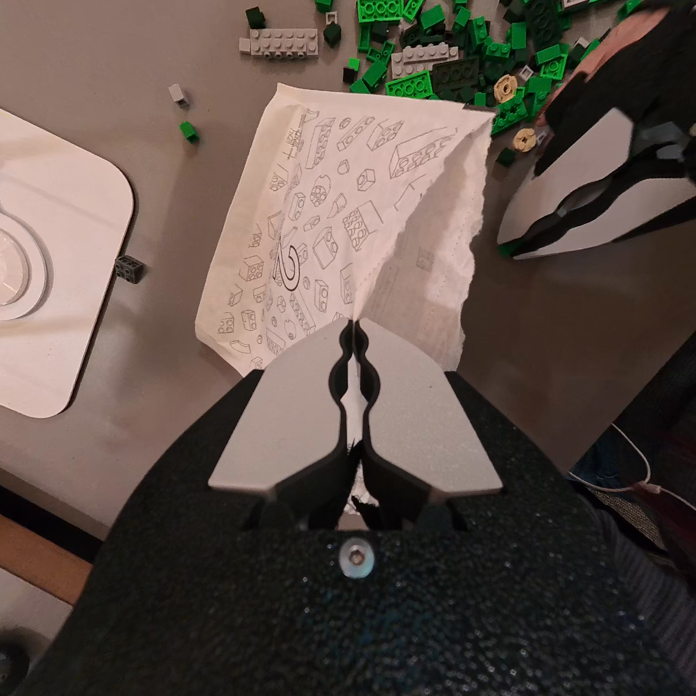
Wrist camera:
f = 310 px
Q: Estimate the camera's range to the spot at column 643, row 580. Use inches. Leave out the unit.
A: 7.7
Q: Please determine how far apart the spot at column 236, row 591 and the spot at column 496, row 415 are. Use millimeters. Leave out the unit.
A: 68
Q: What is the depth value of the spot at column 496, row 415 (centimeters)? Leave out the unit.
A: 8.1
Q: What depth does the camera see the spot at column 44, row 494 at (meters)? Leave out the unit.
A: 0.293
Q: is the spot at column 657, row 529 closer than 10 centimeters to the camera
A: No
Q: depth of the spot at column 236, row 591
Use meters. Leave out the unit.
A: 0.046
